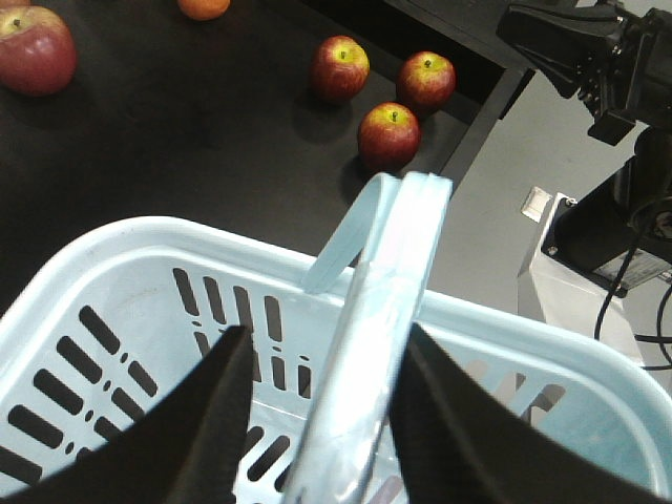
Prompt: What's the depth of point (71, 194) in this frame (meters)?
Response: 0.544 meters

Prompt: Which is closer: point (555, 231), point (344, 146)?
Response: point (555, 231)

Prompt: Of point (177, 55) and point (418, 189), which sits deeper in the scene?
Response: point (177, 55)

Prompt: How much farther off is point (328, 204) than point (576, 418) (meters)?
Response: 0.377 meters

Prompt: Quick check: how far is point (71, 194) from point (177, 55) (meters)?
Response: 0.248 meters

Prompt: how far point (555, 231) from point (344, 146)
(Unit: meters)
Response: 0.266 meters

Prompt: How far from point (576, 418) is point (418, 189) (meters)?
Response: 0.159 meters

